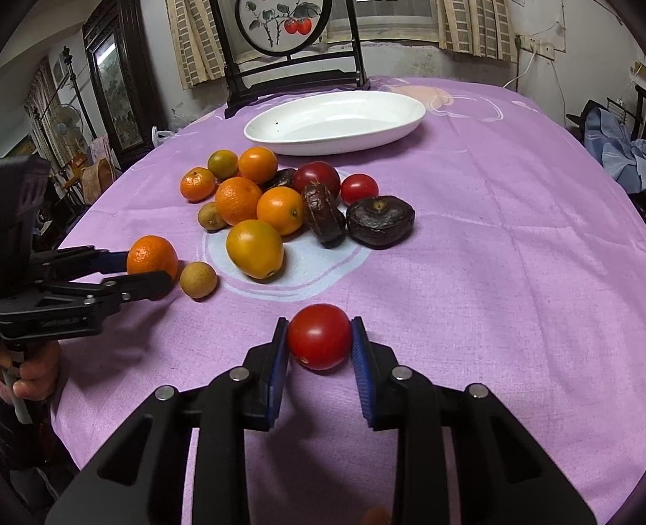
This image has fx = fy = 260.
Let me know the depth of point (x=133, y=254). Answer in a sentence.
The camera's distance to point (x=133, y=254) comes out to 15.6 cm.

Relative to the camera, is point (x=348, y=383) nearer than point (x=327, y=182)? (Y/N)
Y

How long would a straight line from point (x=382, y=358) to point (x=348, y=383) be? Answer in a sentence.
The vector from point (x=382, y=358) to point (x=348, y=383) has a length of 3.7 cm.

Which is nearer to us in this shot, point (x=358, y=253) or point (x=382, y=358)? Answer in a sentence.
Comparing how far point (x=358, y=253) and point (x=382, y=358) are from the camera, the nearer is point (x=382, y=358).

